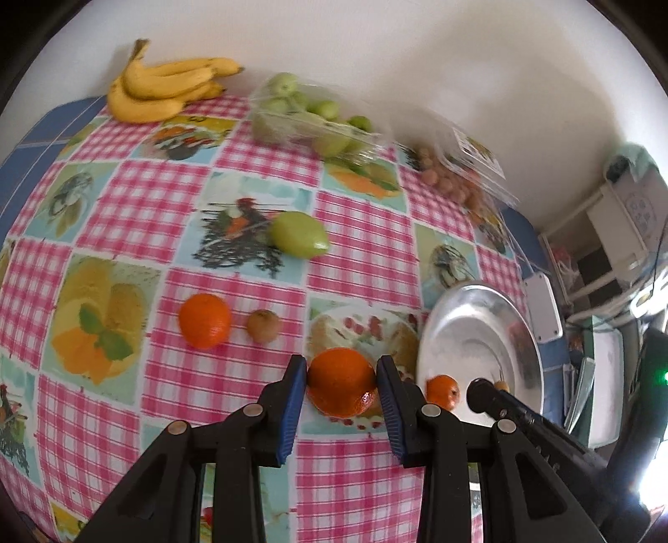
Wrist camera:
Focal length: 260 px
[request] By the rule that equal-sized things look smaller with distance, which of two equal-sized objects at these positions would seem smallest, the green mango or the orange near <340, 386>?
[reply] the green mango
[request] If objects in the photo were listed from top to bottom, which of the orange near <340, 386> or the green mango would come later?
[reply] the orange
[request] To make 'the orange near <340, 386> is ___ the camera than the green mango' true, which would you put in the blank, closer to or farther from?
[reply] closer to
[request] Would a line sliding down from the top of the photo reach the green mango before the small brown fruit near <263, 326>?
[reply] yes
